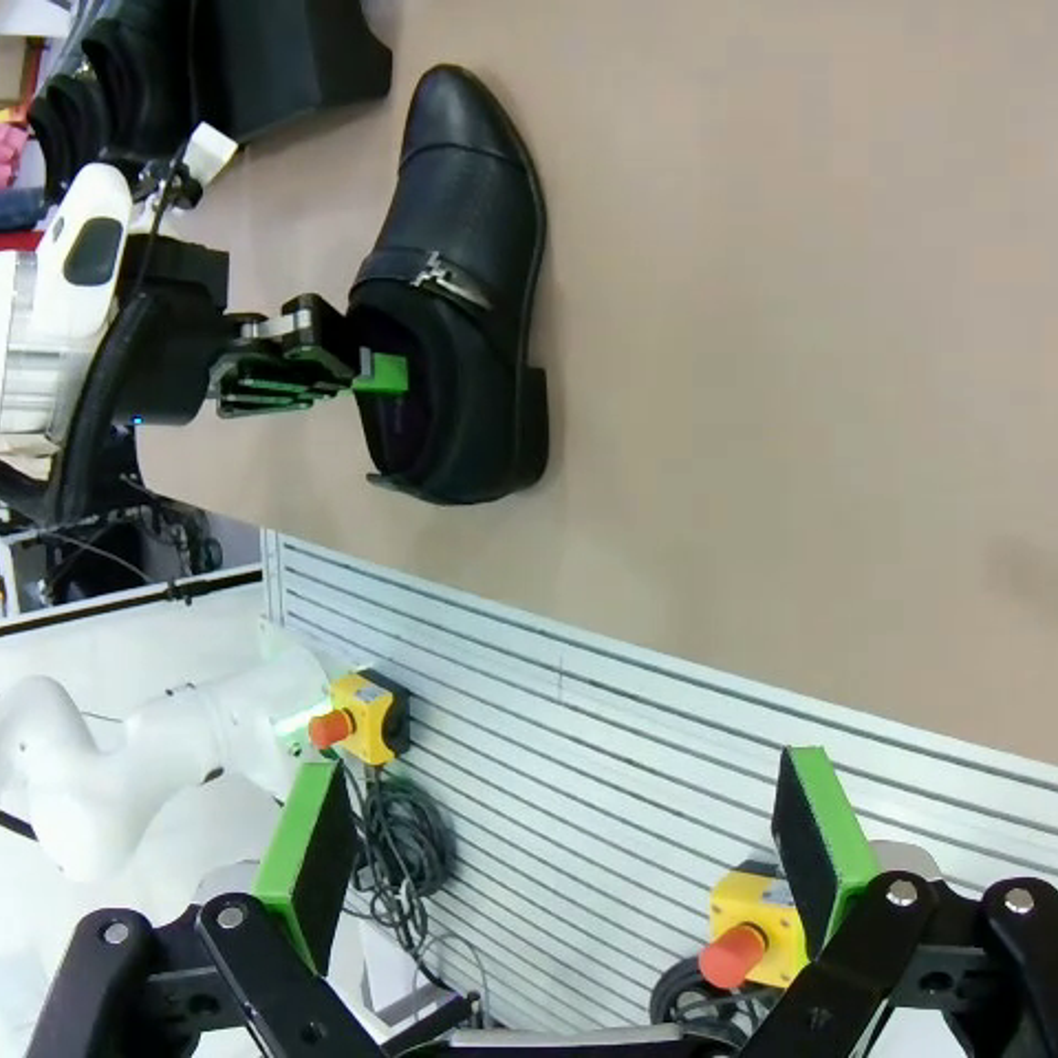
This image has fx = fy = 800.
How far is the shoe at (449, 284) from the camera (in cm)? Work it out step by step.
Real span ≈ 10.0 cm
Opposite edges: (353, 286), (534, 284)
Span in pixels = √((534 - 353)² + (286 - 284)²) = 181 px
Distance = focal length · real span / span in pixels = 800 · 10.0 / 181 = 44.2 cm
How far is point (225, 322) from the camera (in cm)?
35.6
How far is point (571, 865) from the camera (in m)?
0.731
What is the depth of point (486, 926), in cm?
84.9
